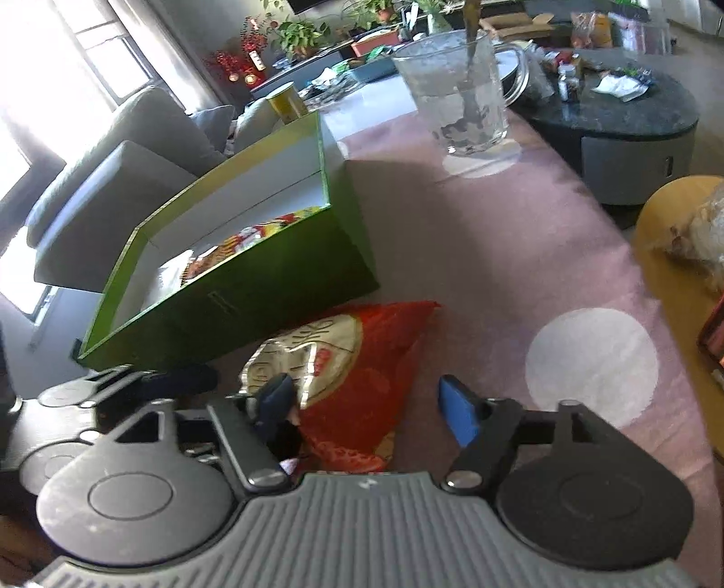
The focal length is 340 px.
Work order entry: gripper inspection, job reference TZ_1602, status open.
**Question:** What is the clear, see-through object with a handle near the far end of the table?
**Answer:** It is a glass mug.

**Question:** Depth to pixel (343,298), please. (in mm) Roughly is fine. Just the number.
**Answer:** 224

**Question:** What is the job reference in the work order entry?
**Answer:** TZ_1602

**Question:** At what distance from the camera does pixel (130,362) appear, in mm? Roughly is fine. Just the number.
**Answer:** 240

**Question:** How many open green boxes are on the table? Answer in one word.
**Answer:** One

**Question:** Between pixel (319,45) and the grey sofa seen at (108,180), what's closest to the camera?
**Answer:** grey sofa seen at (108,180)

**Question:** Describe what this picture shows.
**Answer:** A gripper reaches toward a shiny red and gold packet beside an open green box on a table with a pinkish cloth, with a living room in the background.

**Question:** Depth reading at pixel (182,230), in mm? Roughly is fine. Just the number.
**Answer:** 378

